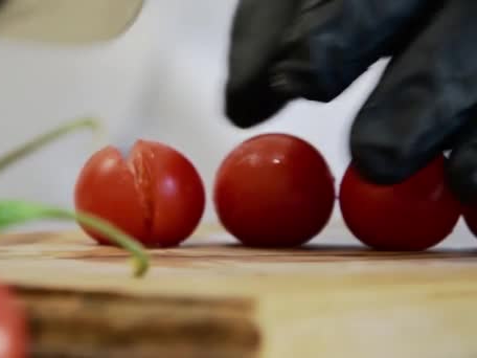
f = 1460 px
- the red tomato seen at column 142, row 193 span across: 3.1 cm
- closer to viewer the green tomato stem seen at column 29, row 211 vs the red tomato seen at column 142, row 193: the green tomato stem
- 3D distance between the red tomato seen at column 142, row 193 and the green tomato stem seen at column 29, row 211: 14.0 cm
